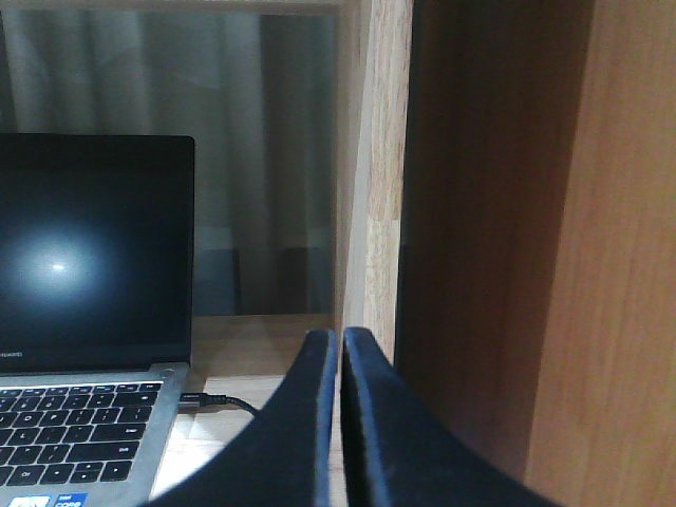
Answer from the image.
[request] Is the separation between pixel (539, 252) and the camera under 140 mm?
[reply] Nope
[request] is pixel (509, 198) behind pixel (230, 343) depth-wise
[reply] Nope
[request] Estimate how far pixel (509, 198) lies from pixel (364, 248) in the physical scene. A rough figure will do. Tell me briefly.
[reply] Approximately 188 mm.
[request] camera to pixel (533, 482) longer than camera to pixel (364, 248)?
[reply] Yep
